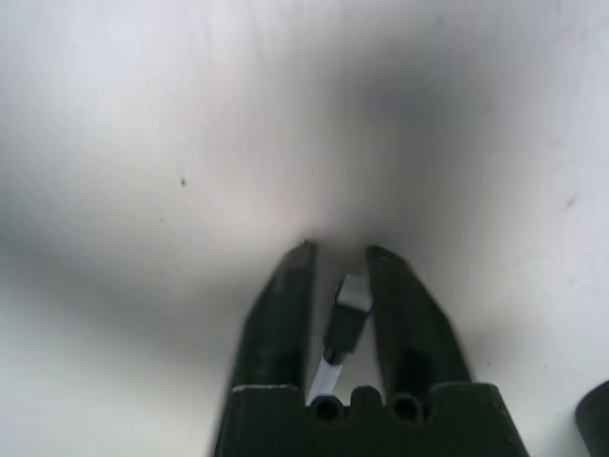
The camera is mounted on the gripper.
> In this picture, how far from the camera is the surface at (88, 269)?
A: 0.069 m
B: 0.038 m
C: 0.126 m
C
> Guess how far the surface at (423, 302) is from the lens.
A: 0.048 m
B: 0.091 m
B
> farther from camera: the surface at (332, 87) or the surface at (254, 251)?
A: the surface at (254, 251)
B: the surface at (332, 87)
A
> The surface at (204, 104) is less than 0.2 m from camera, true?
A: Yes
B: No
A
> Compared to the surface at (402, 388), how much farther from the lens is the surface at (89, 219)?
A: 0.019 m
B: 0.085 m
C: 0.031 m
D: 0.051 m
C
